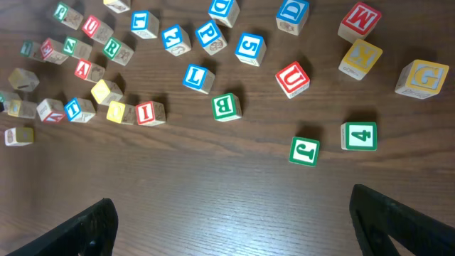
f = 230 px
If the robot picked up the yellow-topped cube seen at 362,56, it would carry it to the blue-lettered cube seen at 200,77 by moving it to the left in the frame.
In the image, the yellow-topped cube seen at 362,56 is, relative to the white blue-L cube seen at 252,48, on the right.
